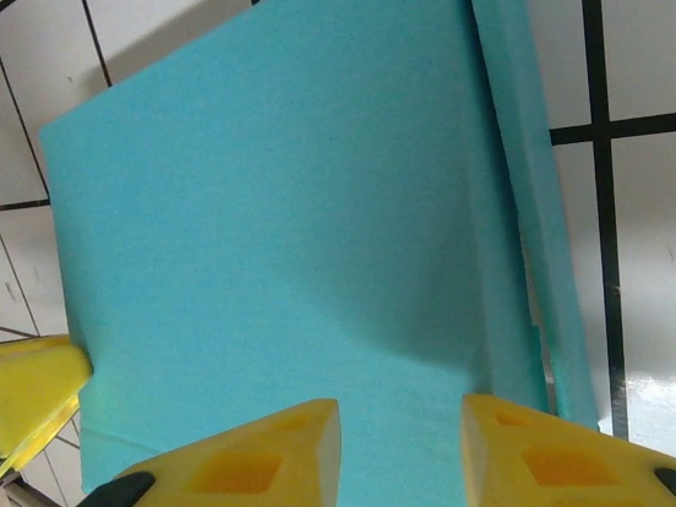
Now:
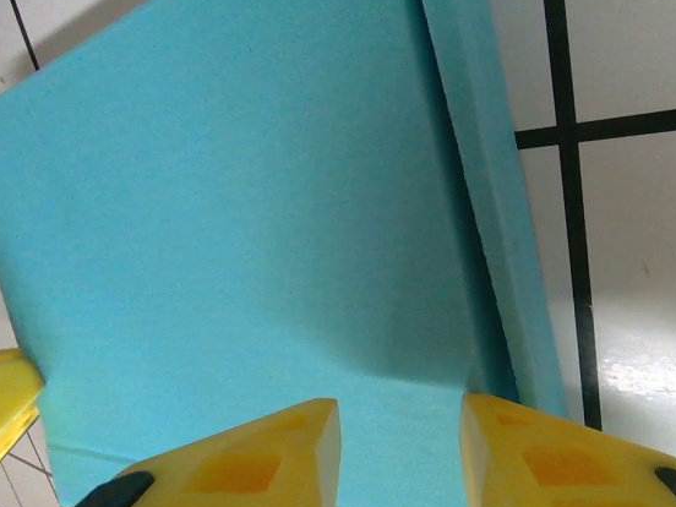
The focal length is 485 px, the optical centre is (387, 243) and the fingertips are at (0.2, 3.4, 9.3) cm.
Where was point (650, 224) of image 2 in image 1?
out of view
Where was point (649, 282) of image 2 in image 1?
[674, 265]
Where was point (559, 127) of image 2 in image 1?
[593, 125]
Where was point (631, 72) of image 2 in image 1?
[662, 75]
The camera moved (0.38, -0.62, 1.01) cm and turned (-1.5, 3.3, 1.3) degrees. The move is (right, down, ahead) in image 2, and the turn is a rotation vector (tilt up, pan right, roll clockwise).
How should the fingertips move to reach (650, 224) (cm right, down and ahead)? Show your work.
Match in image 1: out of view, so can't triangulate
Depth ≈ 9.7 cm
Right of the camera = (x − centre x) × depth ÷ focal length = (650 − 387) × 9.7 ÷ 485 = 5.3 cm
Down from the camera = (y − centre y) × depth ÷ focal length = (224 − 243) × 9.7 ÷ 485 = -0.4 cm
Offset = (right, down, depth) − fingertips = (5.3, -0.4, 9.7) − (0.2, 3.4, 9.3) = (5.1, -3.8, 0.4) cm
Between the fingers? no
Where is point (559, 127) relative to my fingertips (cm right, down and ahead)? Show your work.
Match in image 1: (593, 125)
Lens distortion: small
With the camera's turn undone = (593, 125) rotated by (1.5, -3.3, -1.3) degrees = (559, 110)
Parallax in y = 110 − 127 = -17 px
Pixels from centre = 110 − 243 = -133 px
Depth = (focal length × move down − pixels from centre × move ahead) ÷ parallax = (485 × (-0.62) − (-133) × 1.01) ÷ (-17) = (-300.7 − (-134.33)) ÷ (-17) = -166.37 ÷ (-17) = 9.8 cm
Right of the camera = (x − centre x) × depth ÷ focal length = (559 − 387) × 9.8 ÷ 485 = 3.5 cm
Down from the camera = (y − centre y) × depth ÷ focal length = (127 − 243) × 9.8 ÷ 485 = -2.3 cm
Offset = (right, down, depth) − fingertips = (3.5, -2.3, 9.8) − (0.2, 3.4, 9.3) = (3.3, -5.7, 0.5) cm
Between the fingers? no
